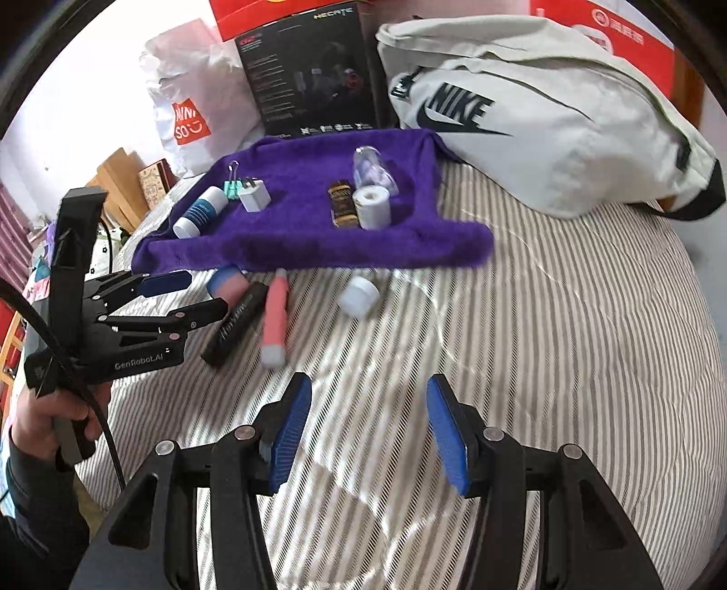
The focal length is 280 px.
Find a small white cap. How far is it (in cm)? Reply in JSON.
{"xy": [359, 295], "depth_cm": 18.7}
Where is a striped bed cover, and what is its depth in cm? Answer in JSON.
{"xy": [545, 341], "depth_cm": 16.4}
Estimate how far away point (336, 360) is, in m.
0.182
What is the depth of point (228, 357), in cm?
19.5
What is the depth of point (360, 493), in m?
0.132
